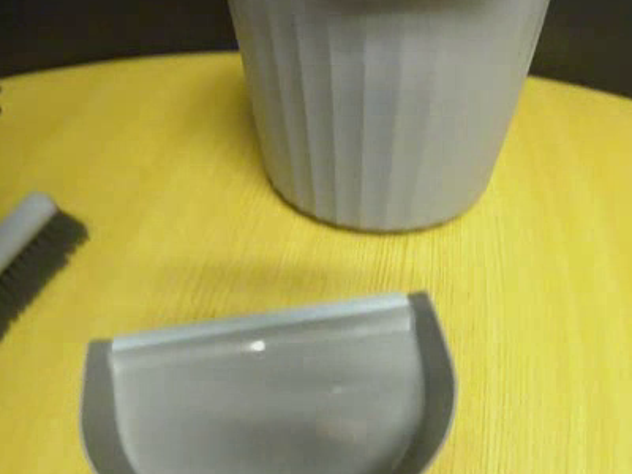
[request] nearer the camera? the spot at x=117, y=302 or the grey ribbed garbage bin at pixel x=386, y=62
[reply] the grey ribbed garbage bin at pixel x=386, y=62
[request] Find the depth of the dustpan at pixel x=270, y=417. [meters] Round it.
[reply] around 0.26 meters
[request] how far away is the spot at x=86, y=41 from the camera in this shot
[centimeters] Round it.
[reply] around 61 centimeters
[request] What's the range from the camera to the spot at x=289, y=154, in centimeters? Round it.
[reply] around 33 centimeters
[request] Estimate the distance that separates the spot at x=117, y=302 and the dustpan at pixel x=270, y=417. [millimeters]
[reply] around 149 millimeters
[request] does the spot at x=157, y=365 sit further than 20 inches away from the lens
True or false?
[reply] false
